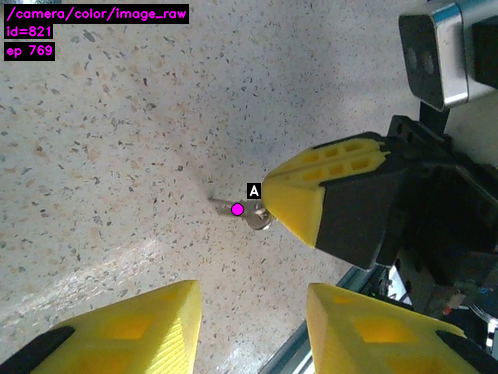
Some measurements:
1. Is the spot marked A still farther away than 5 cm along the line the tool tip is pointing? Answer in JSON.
{"value": true}
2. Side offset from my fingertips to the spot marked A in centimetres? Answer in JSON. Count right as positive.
{"right_cm": -1.0}
